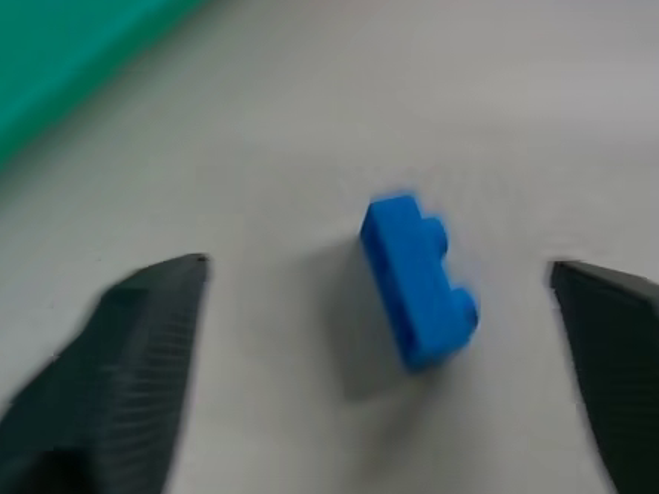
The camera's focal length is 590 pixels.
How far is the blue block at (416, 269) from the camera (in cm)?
11.9
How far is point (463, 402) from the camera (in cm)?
11.2
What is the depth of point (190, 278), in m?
0.095
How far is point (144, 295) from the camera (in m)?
0.077
